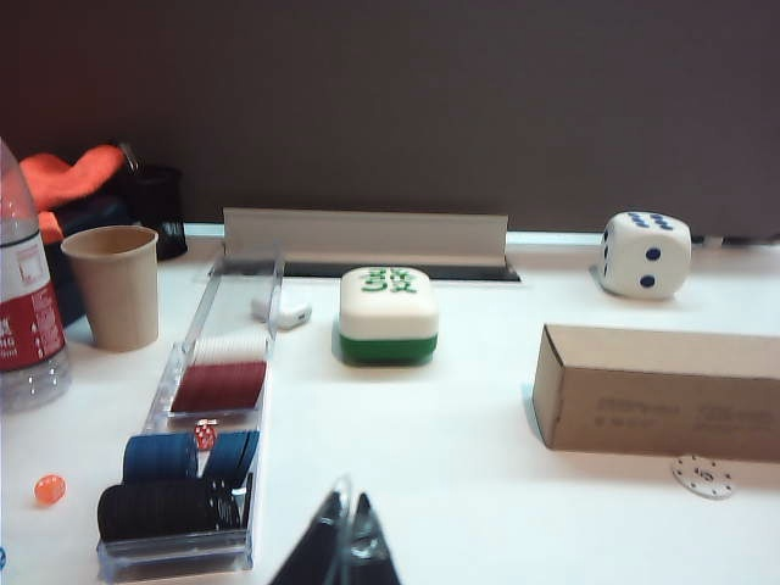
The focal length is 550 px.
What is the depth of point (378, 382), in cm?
45.8
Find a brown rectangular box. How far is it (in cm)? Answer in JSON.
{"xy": [658, 390], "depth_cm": 37.1}
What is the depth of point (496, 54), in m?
0.67
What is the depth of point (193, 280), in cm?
62.9
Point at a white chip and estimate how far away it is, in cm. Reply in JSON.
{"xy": [703, 477], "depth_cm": 37.0}
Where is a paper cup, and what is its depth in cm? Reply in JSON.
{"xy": [113, 287], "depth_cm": 45.5}
